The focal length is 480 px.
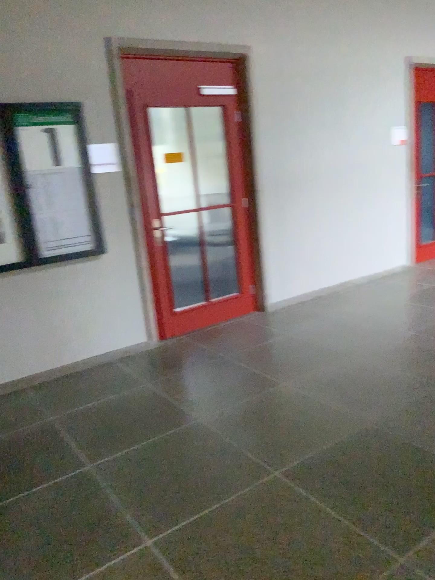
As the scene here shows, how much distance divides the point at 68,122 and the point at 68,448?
90.6 inches

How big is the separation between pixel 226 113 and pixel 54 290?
7.28 ft

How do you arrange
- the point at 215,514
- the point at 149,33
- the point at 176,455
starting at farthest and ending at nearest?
1. the point at 149,33
2. the point at 176,455
3. the point at 215,514

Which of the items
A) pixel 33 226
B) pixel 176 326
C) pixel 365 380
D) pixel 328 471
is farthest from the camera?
pixel 176 326

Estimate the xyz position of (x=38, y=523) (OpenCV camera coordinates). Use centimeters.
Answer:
(-78, 105, 211)

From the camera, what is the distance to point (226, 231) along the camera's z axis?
4781mm

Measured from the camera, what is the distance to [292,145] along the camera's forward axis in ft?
16.0

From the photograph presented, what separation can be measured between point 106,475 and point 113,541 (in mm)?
461

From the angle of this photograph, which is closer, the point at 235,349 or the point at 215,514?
the point at 215,514

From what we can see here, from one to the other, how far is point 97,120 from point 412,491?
10.5 feet

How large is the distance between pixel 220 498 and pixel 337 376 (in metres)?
1.39

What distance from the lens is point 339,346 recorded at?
373 centimetres

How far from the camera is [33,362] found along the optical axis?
366 centimetres

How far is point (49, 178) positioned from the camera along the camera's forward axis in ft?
11.6

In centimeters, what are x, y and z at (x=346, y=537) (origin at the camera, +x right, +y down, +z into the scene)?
(50, 98, 187)

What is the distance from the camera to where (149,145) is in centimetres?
407

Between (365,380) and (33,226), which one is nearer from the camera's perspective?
(365,380)

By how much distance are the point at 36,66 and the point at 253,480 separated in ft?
10.0

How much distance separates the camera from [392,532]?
6.13ft

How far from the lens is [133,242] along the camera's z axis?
13.4ft

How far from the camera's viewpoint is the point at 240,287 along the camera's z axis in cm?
480

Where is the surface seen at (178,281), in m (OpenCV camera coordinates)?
(-0.35, -0.03, 4.56)

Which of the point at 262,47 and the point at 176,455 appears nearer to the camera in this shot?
the point at 176,455
